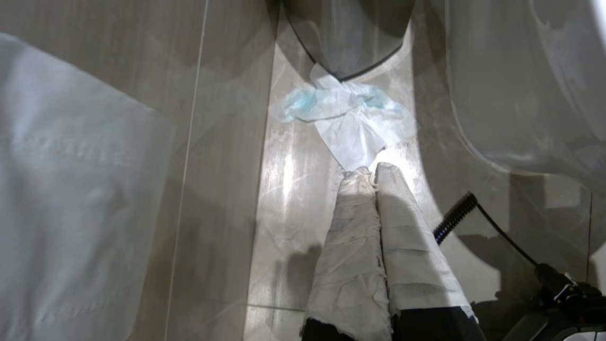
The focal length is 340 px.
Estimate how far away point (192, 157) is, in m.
0.390
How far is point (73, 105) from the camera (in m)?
0.105
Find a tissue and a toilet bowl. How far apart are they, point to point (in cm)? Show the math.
Tissue: at (363, 122), depth ≈ 64.6 cm
Toilet bowl: at (564, 65), depth ≈ 27.4 cm
Offset in the image plane ≈ 13.9 cm
Depth offset = 64.6 − 27.4 = 37.2 cm
Straight-line distance = √(offset in the image plane² + depth offset²) = √(13.9² + 37.2²) = 39.7 cm
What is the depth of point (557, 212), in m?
0.640
